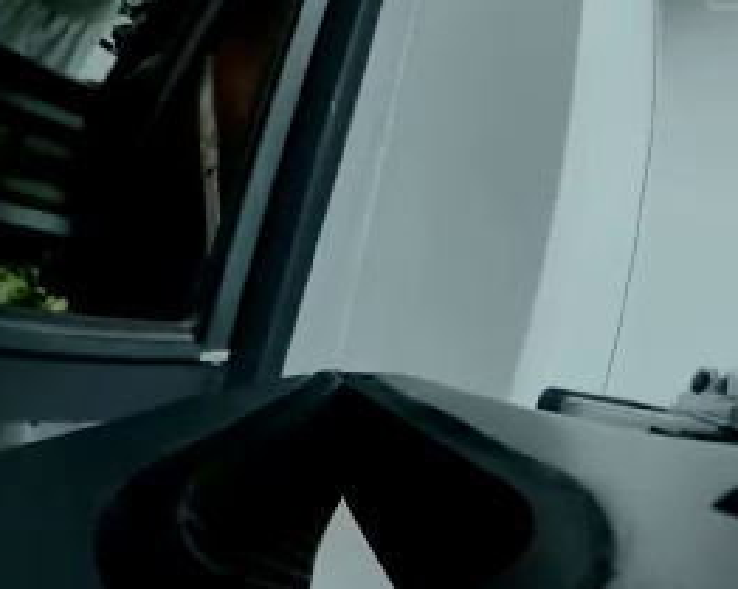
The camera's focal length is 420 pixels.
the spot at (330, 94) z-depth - 40.9 centimeters
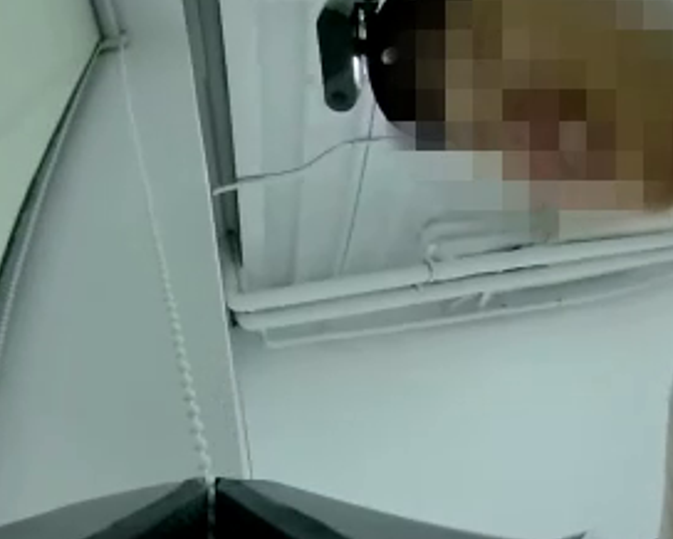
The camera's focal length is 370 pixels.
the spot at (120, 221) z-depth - 36.4 centimeters
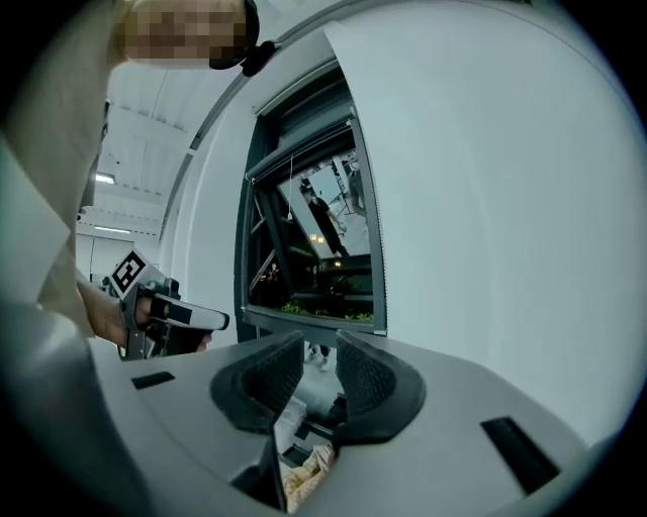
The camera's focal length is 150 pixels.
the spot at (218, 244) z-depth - 69.4 centimeters
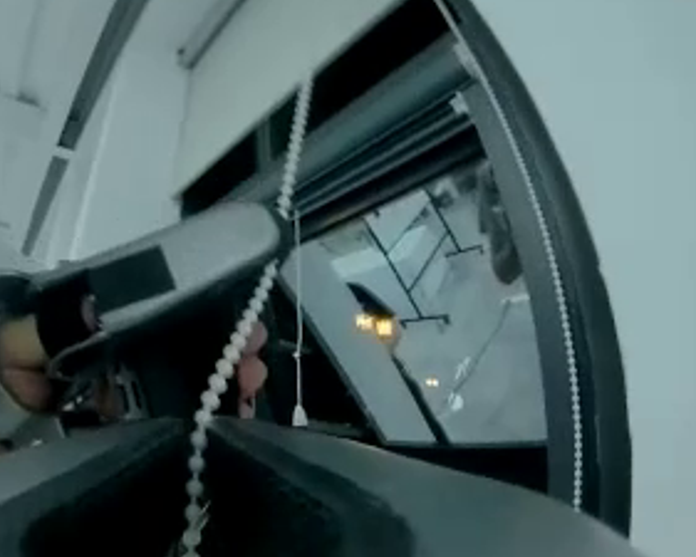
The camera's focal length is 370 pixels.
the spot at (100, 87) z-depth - 129.5 centimeters
